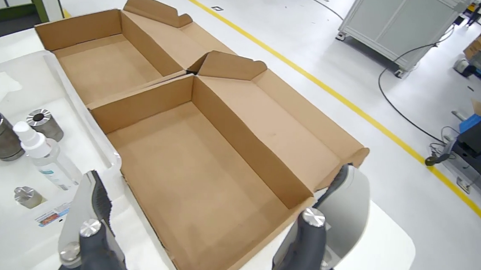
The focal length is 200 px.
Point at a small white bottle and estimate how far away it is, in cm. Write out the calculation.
Pixel: (43, 151)
Edge pixels: (34, 164), (58, 145)
Apparent size = sqrt((58 - 34)**2 + (164 - 145)**2) = 31 px
Physical size ~ 3.6 cm
Depth = focal length * physical size / apparent size = 200 * 3.6 / 31 = 23.2 cm
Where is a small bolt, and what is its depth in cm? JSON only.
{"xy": [91, 227], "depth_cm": 8.2}
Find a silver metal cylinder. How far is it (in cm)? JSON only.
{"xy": [40, 120], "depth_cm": 34.0}
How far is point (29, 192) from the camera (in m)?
0.268
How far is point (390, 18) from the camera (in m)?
2.045
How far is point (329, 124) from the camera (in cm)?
48.4
